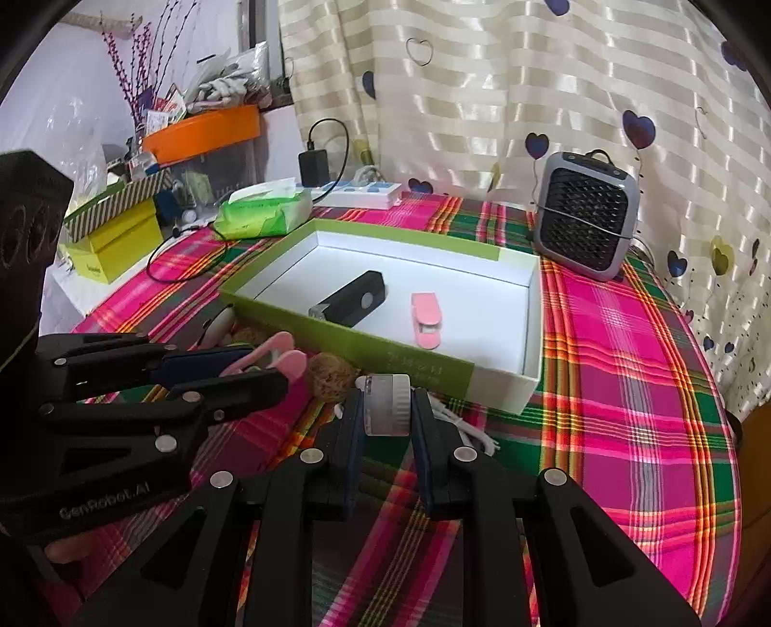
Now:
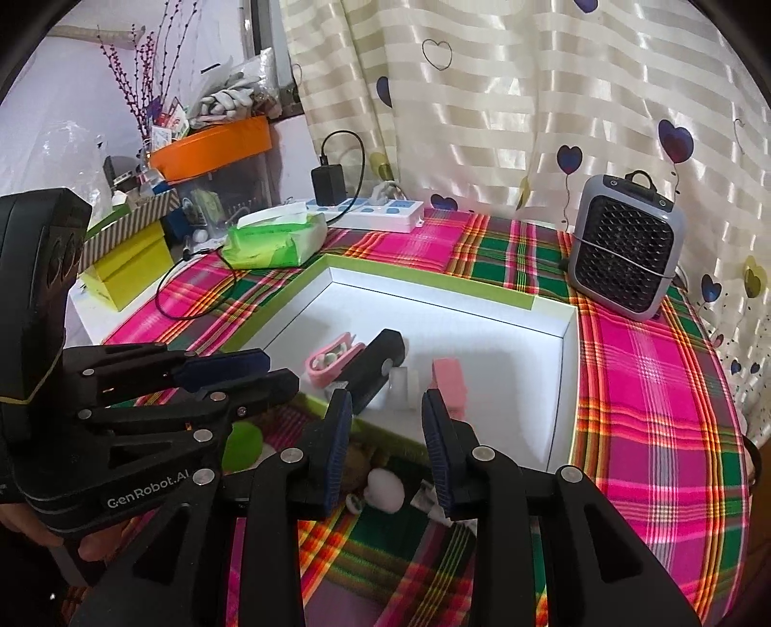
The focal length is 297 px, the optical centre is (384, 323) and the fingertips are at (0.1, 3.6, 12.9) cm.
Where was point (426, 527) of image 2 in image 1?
[407, 447]
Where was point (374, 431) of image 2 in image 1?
[360, 339]
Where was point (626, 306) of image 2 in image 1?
[588, 265]
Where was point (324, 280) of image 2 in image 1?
[311, 242]
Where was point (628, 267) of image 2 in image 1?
[588, 230]
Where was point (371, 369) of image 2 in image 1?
[355, 299]
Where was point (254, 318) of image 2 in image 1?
[244, 271]
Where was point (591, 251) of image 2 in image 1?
[553, 216]
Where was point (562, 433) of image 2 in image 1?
[533, 357]
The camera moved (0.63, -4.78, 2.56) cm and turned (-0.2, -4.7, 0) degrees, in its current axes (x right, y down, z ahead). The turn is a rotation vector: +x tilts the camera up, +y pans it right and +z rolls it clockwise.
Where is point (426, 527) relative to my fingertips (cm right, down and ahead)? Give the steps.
Match in image 1: (407, 447)
Lens distortion: too large to triangulate
Depth ≈ 13.2 cm
Right of the camera ≈ 2.3 cm
Down from the camera ≈ 11.0 cm
From the fingertips = (right, down, depth) - fingertips = (2.3, 11.0, 13.2) - (0.1, 3.6, 12.9) = (2.2, 7.4, 0.3) cm
Between the fingers? no
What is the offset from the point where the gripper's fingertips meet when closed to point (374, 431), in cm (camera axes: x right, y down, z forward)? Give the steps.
Match in image 1: (360, 339)
Lens distortion: small
Corrected for the turn = (360, 339) rotated by (0.2, 4.7, 0) degrees = (384, 338)
Shift in y = 338 - 431 = -93 px
Pixels from centre = 338 - 323 = 15 px
Depth = (focal length × move down - pixels from centre × move ahead) / shift = (297 × (-4.78) - 15 × 2.56) / (-93) = (-1419.66 - 38.4) / (-93) = -1458.06 / (-93) = 15.7 cm
Right of the camera ≈ -0.5 cm
Down from the camera ≈ 6.0 cm
From the fingertips = (right, down, depth) - fingertips = (-0.5, 6.0, 15.7) - (0.1, 3.6, 12.9) = (-0.6, 2.4, 2.8) cm
Between the fingers? no
